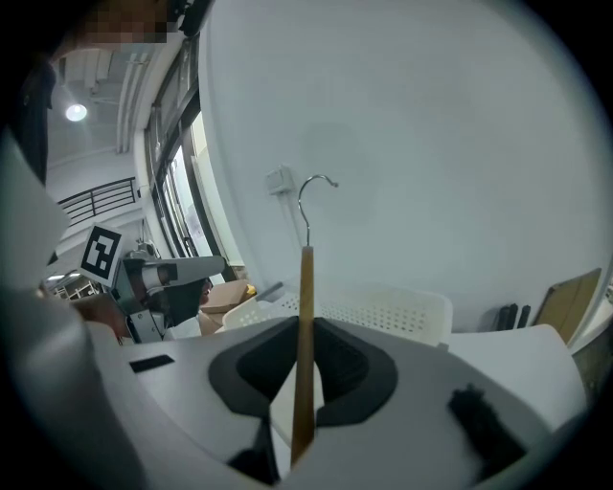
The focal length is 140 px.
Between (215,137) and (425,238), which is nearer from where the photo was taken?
(425,238)

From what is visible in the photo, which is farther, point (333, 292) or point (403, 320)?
point (333, 292)

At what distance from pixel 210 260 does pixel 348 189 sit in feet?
1.257

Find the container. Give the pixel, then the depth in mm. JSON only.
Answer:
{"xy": [382, 306], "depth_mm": 256}

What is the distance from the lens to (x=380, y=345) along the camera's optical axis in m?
0.062

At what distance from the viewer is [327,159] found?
0.392 meters

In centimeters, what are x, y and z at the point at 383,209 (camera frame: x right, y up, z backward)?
(21.4, 10.0, -37.0)

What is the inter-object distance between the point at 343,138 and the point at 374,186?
0.162m

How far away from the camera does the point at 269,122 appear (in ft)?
1.372

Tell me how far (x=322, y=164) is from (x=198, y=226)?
5.583 ft

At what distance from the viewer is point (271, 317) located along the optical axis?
336 mm

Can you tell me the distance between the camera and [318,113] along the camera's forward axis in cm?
34.4

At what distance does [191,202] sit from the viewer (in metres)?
1.394

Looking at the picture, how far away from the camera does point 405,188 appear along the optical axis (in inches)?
12.64

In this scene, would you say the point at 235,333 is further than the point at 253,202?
No

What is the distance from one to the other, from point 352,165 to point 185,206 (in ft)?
6.830

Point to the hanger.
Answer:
[306,288]

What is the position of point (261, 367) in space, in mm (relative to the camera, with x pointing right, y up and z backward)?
(-25, -68, -64)

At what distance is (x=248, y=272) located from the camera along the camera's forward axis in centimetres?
72.3
